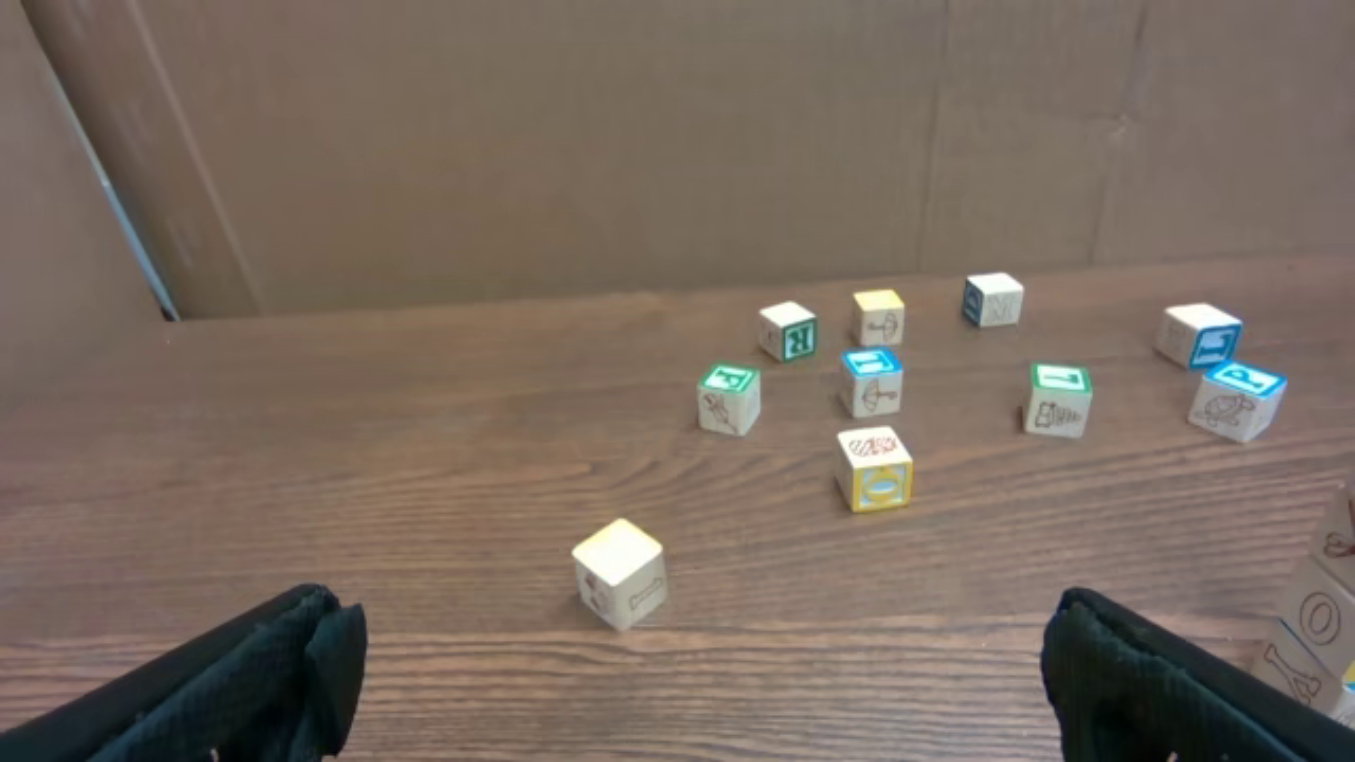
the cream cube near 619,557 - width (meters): 0.041
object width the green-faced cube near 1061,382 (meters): 0.031
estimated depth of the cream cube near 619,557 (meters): 0.297
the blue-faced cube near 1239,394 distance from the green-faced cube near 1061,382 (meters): 0.089
